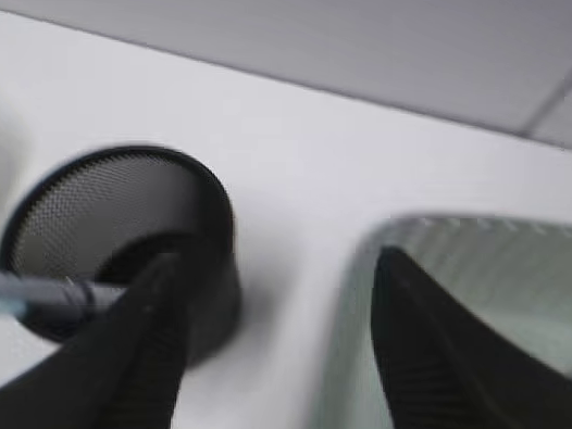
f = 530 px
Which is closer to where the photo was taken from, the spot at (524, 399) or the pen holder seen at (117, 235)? The spot at (524, 399).
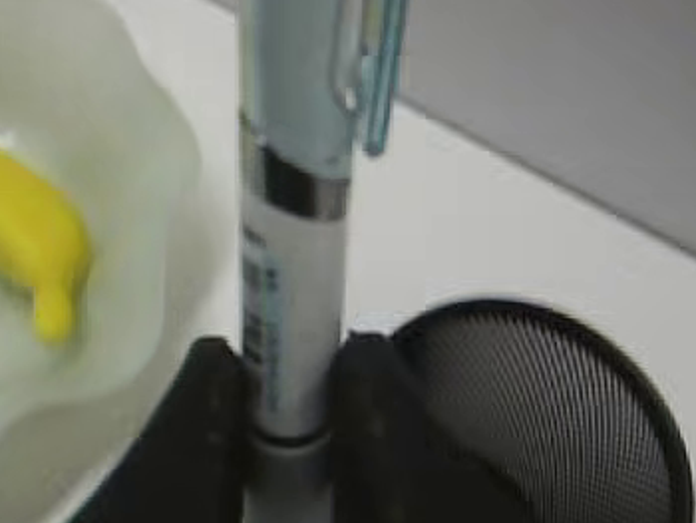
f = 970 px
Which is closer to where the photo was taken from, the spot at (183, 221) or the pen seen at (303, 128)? The pen seen at (303, 128).
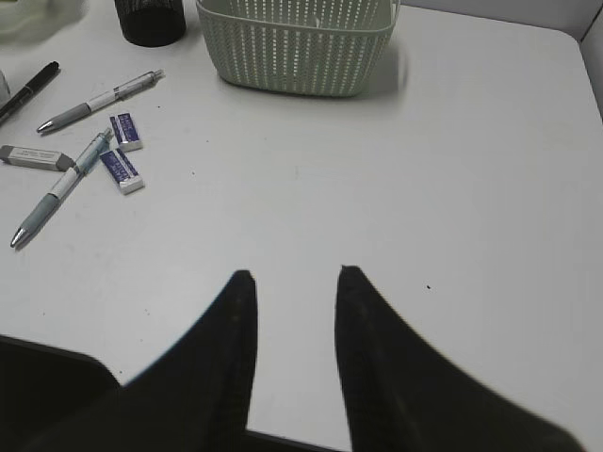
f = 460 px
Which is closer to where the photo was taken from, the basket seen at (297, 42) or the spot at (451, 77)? The basket seen at (297, 42).
